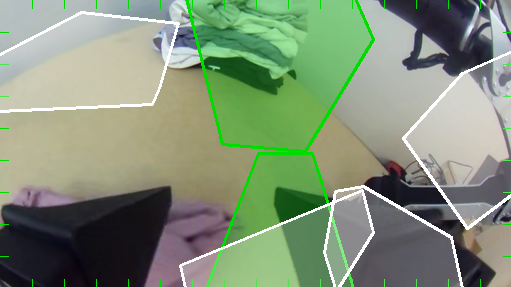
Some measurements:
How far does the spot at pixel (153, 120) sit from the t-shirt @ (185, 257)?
Approx. 22.9 centimetres.
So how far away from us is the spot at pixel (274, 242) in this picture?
Approx. 32.2 centimetres.
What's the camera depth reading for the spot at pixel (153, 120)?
Approx. 35.0 centimetres.
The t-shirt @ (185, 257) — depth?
Approx. 25.8 centimetres.
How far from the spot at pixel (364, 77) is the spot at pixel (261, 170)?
Approx. 141.4 centimetres.
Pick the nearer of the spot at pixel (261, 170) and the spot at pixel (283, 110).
The spot at pixel (261, 170).
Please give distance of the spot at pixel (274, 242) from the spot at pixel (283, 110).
Approx. 29.0 centimetres.
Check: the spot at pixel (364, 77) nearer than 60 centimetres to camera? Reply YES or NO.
NO.
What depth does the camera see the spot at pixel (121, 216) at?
Approx. 5.8 centimetres.
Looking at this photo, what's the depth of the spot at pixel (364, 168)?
Approx. 51.8 centimetres.
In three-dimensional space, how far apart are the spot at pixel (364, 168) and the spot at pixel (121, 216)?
Approx. 56.1 centimetres.
